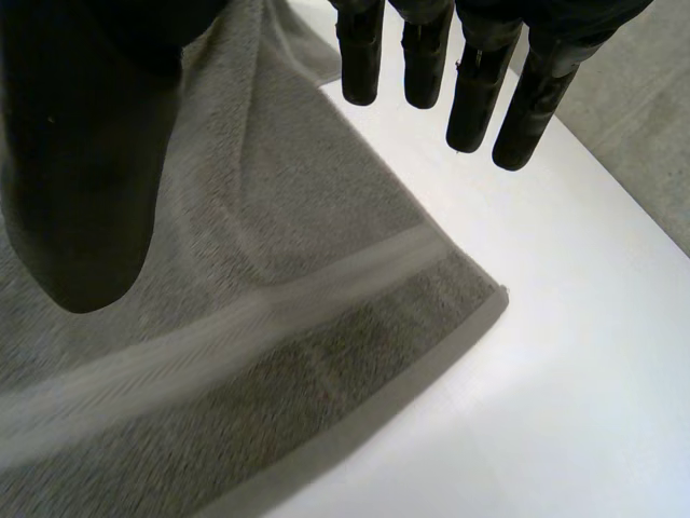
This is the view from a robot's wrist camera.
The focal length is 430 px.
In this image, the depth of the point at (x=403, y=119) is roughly 47.9 centimetres.
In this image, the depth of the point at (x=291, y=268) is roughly 29.4 centimetres.
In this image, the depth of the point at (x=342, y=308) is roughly 28.9 centimetres.
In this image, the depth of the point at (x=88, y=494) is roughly 18.6 centimetres.
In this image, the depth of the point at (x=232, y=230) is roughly 29.3 centimetres.
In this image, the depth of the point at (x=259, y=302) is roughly 26.8 centimetres.
